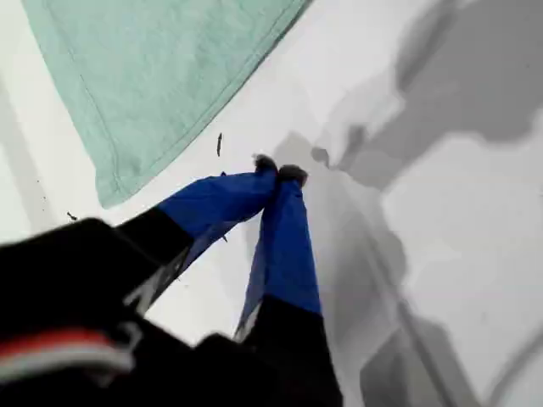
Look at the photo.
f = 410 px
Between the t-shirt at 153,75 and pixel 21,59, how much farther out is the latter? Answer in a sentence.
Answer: Pixel 21,59 sits deeper in the scene than the t-shirt at 153,75, by 67 millimeters.
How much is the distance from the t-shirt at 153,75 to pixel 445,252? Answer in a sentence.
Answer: Going straight from the t-shirt at 153,75 to pixel 445,252 covers 173 millimeters.
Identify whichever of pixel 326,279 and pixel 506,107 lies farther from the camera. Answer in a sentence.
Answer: For pixel 326,279 versus pixel 506,107, the deeper object is pixel 326,279.
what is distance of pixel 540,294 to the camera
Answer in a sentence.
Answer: The z-distance from the camera to pixel 540,294 is 137 millimeters.
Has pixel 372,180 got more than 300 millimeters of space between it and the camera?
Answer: No.
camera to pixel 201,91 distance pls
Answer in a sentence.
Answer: The camera sees pixel 201,91 at a depth of 213 millimeters.
